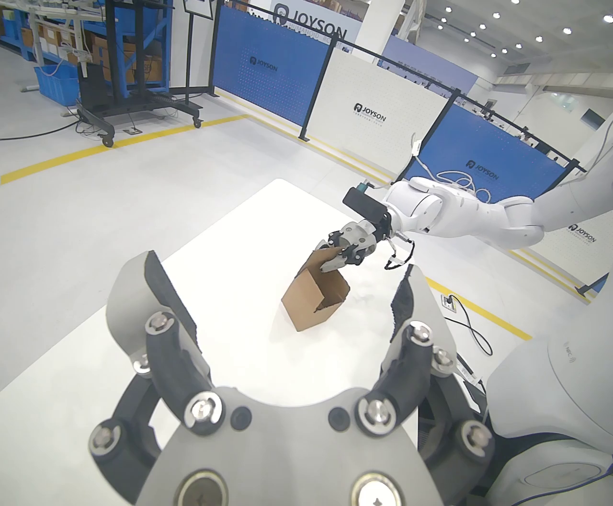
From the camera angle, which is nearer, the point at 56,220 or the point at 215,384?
the point at 215,384

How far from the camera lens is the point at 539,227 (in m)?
0.451

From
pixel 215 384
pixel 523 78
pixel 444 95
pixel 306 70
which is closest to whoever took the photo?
pixel 215 384

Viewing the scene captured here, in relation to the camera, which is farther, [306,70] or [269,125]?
[269,125]

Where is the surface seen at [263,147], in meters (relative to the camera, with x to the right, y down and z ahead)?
(-0.333, -1.214, 2.521)

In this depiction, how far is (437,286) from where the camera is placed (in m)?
1.818

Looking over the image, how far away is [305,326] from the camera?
45.7 centimetres

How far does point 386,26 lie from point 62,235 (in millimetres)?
4694

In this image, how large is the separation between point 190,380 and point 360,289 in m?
0.597

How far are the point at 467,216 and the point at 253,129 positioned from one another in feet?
9.478

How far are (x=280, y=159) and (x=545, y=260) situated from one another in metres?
3.776

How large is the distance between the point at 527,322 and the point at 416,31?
4895 mm

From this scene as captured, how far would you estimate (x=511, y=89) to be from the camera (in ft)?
12.394

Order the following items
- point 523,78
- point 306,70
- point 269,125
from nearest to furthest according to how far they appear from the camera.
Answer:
point 306,70 < point 269,125 < point 523,78

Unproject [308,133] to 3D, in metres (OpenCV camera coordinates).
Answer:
(0.204, -1.674, 3.077)

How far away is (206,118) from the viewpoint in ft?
8.453

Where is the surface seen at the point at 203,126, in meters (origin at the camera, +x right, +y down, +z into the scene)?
(-0.963, -1.411, 2.418)

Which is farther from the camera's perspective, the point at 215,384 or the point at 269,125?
the point at 269,125

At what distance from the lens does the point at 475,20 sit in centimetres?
370.1

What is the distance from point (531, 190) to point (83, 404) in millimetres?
3810

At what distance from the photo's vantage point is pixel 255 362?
0.391m

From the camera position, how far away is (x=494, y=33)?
12.095 feet

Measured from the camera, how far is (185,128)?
225.4 cm
